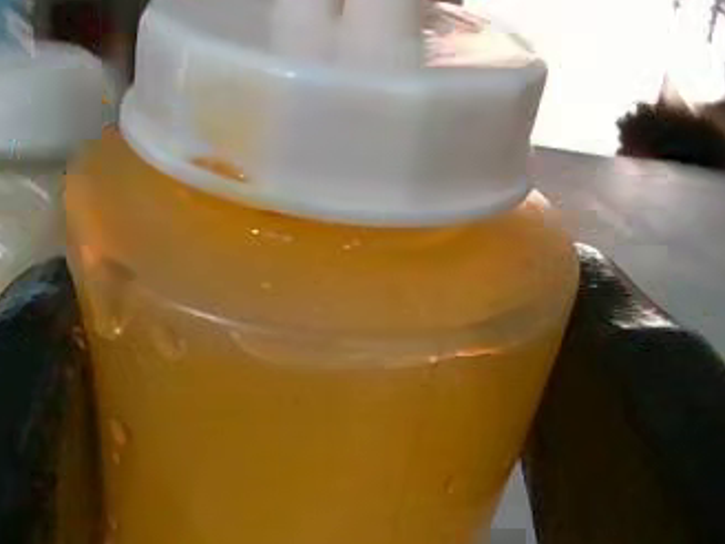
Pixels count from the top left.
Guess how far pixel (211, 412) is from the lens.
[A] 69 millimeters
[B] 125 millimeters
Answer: A
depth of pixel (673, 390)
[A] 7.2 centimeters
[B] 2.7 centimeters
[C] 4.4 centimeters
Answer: A
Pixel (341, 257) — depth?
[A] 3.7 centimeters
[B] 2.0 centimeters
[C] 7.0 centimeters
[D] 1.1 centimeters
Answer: C
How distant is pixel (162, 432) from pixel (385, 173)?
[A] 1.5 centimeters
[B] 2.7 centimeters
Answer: B
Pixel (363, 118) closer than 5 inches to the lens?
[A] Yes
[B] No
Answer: A
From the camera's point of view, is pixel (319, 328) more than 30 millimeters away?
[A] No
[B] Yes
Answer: B
